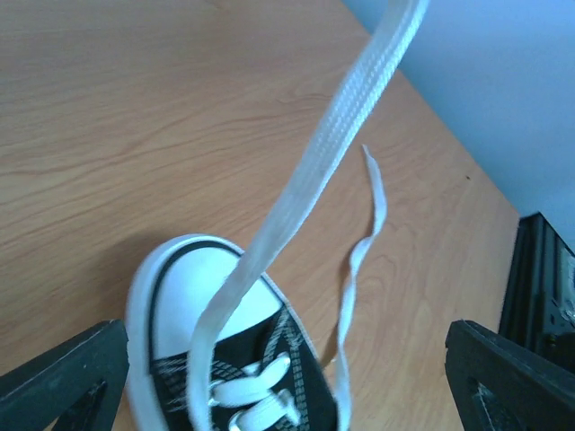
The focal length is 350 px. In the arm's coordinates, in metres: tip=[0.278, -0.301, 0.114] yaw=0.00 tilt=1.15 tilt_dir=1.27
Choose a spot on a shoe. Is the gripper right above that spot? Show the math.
Shoe: pixel (268, 385)
Spot straight below the gripper: (206, 378)
Gap right in the image ≈ 0.031 m
Gap up in the image ≈ 0.002 m
Image right, in the arm's axes = (cos(yaw), sin(yaw)) = (cos(0.00), sin(0.00)) = (1.000, 0.000)
Image up, in the arm's axes = (-sin(yaw), cos(yaw)) = (0.000, 1.000)
Move = gap right · image right + gap up · image up = 0.031 · (1.000, 0.000) + 0.002 · (0.000, 1.000) = (0.031, 0.002) m
Goal = tip + move = (0.278, -0.301) + (0.031, 0.002) = (0.309, -0.299) m
Length of the move = √(0.031² + 0.002²) = 0.031 m
Lined up (within 0.02 m)? 0.031 ≥ 0.02, so no
